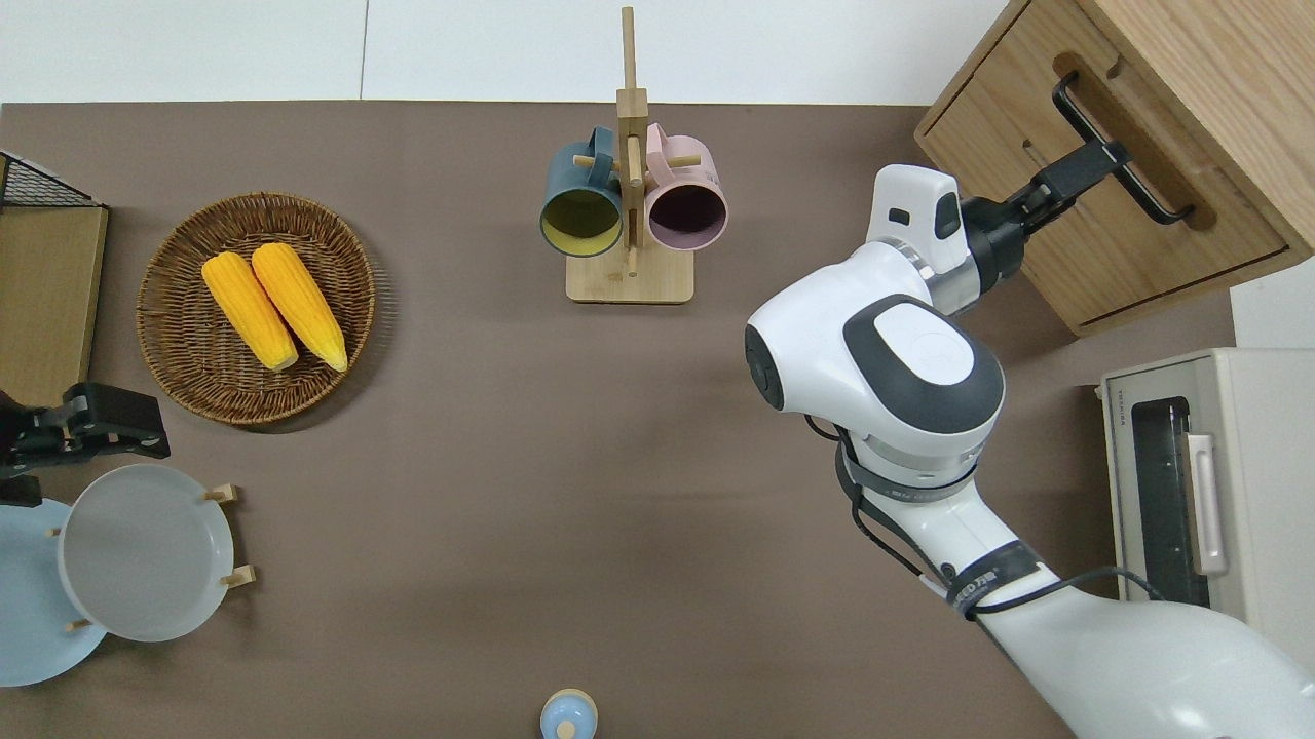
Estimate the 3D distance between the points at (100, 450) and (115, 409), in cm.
3.4
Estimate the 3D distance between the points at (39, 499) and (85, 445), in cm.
10.4
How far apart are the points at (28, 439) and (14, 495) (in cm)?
11.1
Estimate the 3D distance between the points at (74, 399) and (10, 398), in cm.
2.9
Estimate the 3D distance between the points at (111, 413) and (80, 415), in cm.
1.7
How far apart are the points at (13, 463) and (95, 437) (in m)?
0.043
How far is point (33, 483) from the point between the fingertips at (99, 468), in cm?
4.3
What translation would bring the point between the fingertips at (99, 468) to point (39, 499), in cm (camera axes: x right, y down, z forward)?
-3.6, 2.1, -0.8
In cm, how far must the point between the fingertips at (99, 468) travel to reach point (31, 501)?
4.4
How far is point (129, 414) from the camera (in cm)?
45.6
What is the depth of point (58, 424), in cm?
42.9
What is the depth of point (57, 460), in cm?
44.2
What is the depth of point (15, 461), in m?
0.426
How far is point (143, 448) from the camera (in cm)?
49.4
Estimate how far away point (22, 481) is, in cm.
50.1
